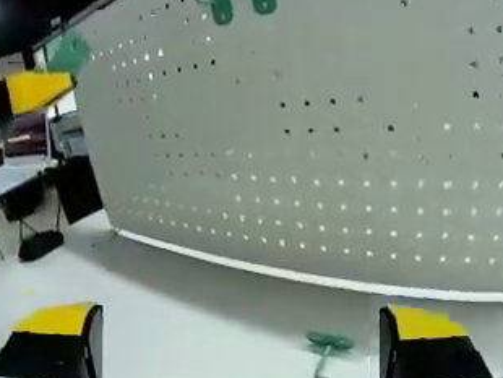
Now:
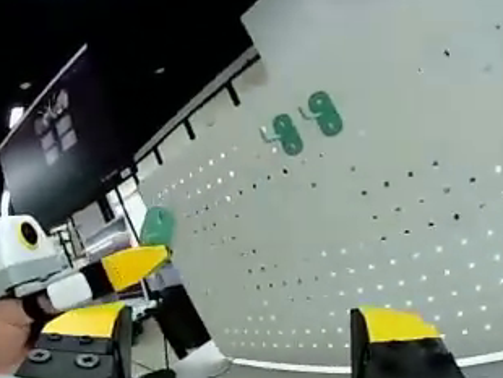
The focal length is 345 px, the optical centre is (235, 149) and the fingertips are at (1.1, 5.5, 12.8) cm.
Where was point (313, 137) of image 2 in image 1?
[245, 11]
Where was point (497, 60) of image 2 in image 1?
[450, 25]
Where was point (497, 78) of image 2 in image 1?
[443, 34]
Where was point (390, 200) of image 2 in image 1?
[306, 119]
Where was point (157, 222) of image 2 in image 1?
[69, 49]
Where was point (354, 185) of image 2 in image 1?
[274, 91]
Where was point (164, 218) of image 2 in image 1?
[78, 45]
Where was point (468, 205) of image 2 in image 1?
[379, 149]
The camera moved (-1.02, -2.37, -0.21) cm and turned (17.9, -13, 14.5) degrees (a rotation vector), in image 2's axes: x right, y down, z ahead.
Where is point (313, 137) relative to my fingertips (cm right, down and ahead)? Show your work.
Match in image 1: (245, 11)
Lens distortion: too large to triangulate
Depth: about 33.8 cm
Right of the camera: about 7.8 cm
Down from the camera: about -1.2 cm
Offset = (right, down, depth) - fingertips = (7.8, -1.2, 33.8) - (1.1, 5.5, 12.8) = (6.7, -6.7, 21.0) cm
Is that point where the fingertips would close? no
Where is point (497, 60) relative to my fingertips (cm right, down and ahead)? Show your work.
Match in image 1: (450, 25)
Lens distortion: too large to triangulate
Depth: about 20.4 cm
Right of the camera: about 20.3 cm
Down from the camera: about -6.9 cm
Offset = (right, down, depth) - fingertips = (20.3, -6.9, 20.4) - (1.1, 5.5, 12.8) = (19.2, -12.4, 7.6) cm
Is that point where the fingertips would close? no
